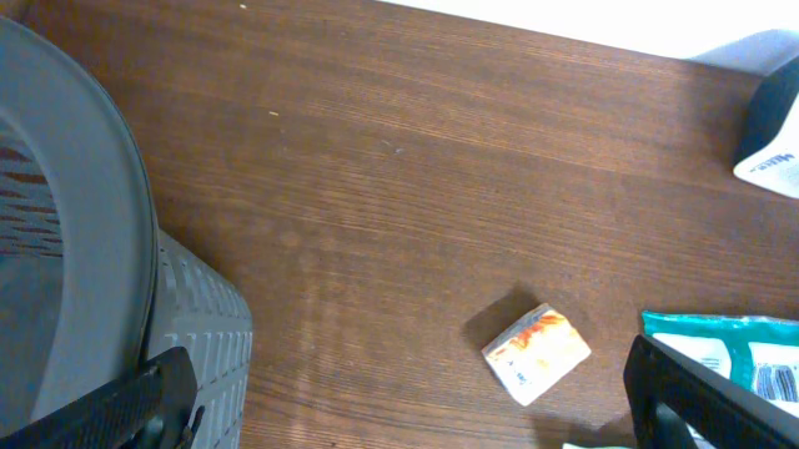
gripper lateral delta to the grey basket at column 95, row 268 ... 63 millimetres left
